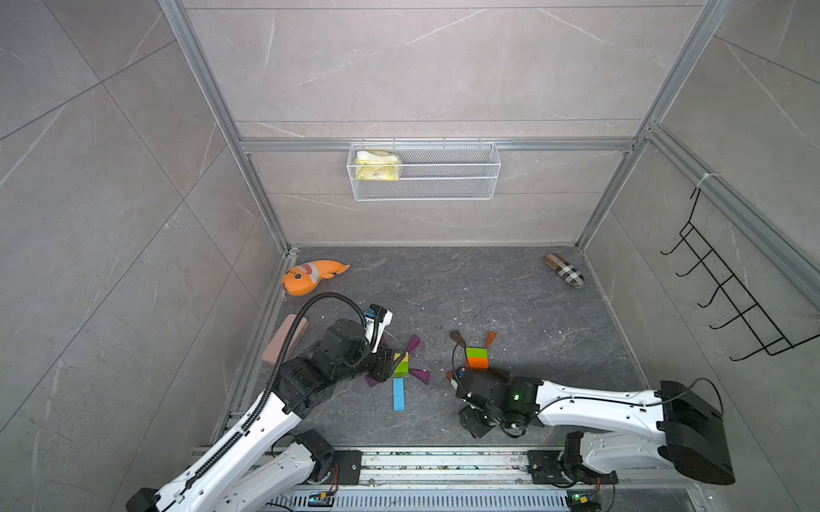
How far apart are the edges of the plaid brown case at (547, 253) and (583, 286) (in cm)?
16.6
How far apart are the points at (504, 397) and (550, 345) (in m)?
0.419
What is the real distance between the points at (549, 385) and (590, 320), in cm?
57.9
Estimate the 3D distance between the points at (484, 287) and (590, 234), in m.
0.492
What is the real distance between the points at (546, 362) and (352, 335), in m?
0.660
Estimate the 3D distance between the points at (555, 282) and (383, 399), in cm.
72.1
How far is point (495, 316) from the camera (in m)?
1.028
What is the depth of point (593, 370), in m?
0.909
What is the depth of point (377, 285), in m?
1.116
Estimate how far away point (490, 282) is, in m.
1.120
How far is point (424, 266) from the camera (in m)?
1.168
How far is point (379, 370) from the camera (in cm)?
62.6
